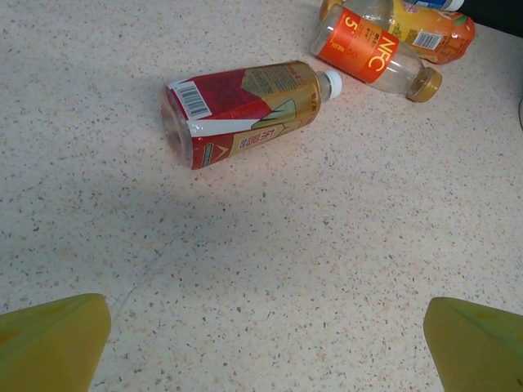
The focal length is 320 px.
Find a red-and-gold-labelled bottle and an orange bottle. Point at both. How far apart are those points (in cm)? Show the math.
Red-and-gold-labelled bottle: at (246, 110), depth ~ 25.9 cm
Orange bottle: at (433, 28), depth ~ 40.2 cm
Offset across the image ~ 27.4 cm
Depth offset = 40.2 - 25.9 = 14.3 cm
Straight-line distance = sqrt(offset across the image**2 + depth offset**2) = sqrt(27.4**2 + 14.3**2) = 30.9 cm
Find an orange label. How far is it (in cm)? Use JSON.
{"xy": [372, 49], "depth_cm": 35.4}
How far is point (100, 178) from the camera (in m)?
0.269
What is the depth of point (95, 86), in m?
0.305
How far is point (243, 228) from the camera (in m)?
0.282
